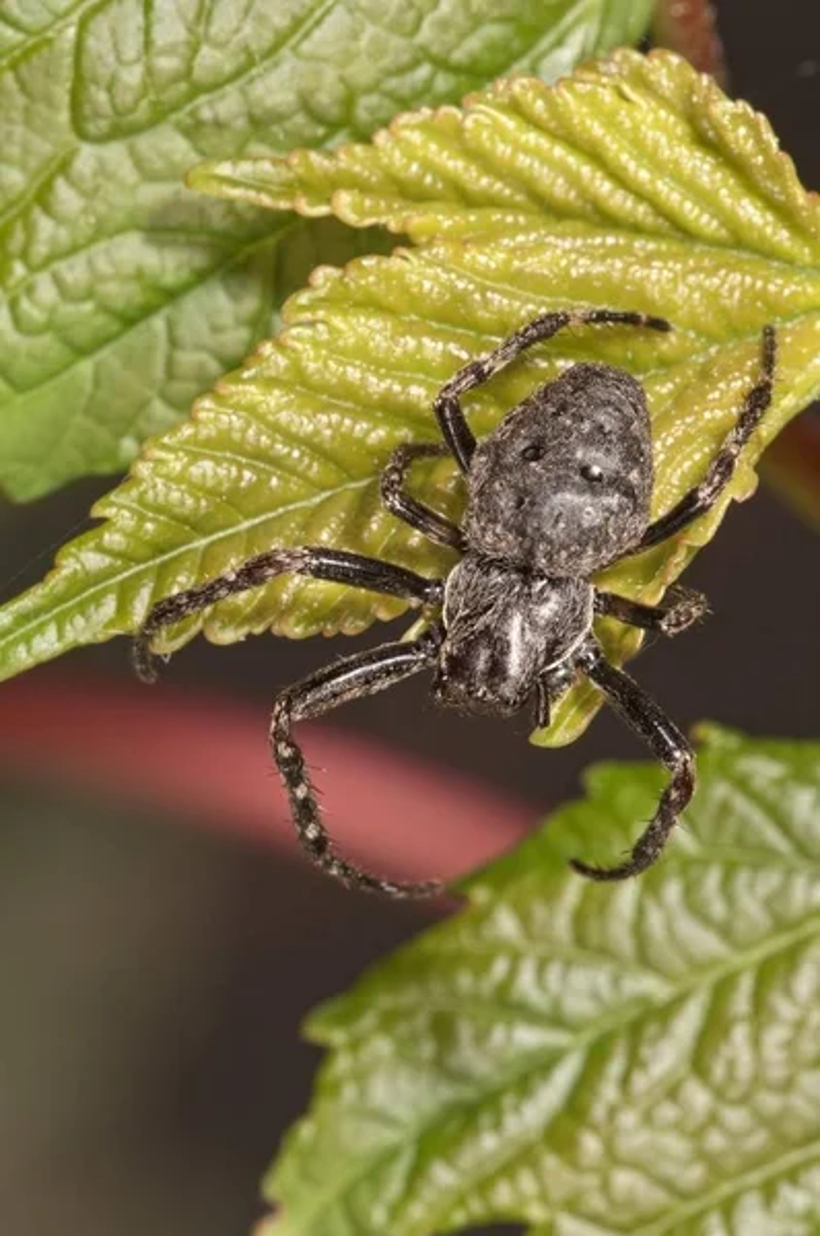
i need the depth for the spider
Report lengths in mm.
123 mm
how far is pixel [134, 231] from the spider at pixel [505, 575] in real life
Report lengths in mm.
28 mm
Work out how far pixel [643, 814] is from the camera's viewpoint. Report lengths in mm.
117 mm
